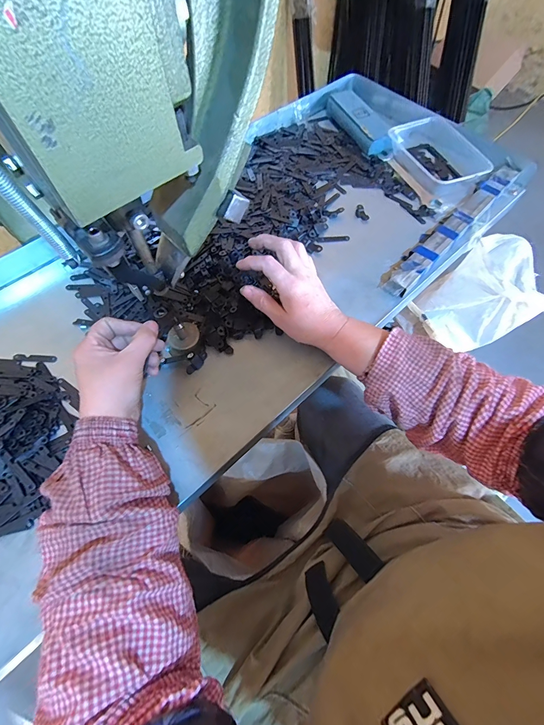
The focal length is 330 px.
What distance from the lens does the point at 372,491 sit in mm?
527

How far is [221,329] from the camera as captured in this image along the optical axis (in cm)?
41.3

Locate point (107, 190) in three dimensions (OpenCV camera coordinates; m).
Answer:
(-0.096, -0.101, 0.192)

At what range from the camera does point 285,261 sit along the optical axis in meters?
0.38

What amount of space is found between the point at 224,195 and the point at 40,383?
0.32 metres

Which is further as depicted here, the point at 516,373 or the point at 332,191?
the point at 516,373

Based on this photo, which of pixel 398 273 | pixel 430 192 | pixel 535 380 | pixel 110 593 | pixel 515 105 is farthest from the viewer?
pixel 515 105

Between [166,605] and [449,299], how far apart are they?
1196mm

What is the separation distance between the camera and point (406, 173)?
0.57 m

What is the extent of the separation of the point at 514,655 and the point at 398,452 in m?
0.37

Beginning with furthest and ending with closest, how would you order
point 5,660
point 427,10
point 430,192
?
point 427,10, point 430,192, point 5,660

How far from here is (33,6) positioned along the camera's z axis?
127mm

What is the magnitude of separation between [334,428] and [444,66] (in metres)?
1.66

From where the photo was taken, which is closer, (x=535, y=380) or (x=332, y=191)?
(x=332, y=191)

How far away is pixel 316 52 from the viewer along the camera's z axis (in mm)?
1420

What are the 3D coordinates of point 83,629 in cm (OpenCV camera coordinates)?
(-13.4, 19.1, 23.6)

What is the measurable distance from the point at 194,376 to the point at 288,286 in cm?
15.7

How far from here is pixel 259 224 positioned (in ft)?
1.59

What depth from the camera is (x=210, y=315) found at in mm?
424

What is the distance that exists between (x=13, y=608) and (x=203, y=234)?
38.0cm

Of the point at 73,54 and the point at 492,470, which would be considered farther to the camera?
the point at 492,470

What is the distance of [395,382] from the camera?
0.36 metres

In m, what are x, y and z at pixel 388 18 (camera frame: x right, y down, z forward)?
(0.414, -1.220, 1.169)
